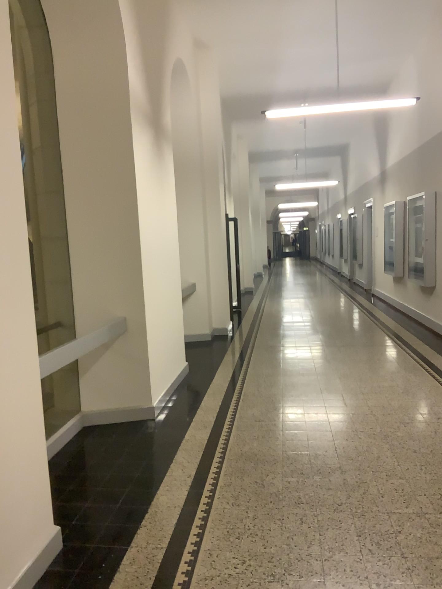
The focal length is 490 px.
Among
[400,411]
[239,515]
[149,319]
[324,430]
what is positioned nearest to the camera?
[239,515]

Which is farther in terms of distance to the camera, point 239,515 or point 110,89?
point 110,89

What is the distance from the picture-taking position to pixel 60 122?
422cm

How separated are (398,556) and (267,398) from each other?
2476mm

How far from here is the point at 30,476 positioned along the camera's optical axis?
238 cm

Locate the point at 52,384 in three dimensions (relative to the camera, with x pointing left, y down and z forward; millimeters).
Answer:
(1445, 833, 4254)

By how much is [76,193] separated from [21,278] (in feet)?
6.73

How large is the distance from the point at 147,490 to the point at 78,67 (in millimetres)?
3413

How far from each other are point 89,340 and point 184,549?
65.4 inches

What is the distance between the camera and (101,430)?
13.7 feet

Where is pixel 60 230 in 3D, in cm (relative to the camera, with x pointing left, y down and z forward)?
(141, -51, 434)

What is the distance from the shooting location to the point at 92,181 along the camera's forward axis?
4281mm

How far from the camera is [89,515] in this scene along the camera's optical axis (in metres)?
2.90

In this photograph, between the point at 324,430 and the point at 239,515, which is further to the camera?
the point at 324,430

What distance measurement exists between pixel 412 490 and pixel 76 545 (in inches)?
78.5

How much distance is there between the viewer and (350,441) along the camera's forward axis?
3764mm

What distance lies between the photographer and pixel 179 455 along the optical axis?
3.68 meters

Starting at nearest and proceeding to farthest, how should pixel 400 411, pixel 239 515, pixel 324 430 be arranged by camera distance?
pixel 239 515
pixel 324 430
pixel 400 411

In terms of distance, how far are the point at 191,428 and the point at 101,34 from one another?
11.2 feet

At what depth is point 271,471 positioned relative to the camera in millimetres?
3340

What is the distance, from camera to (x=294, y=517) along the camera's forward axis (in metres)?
2.78

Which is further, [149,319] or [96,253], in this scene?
[149,319]

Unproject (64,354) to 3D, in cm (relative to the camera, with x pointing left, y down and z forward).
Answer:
(108, 46, 340)
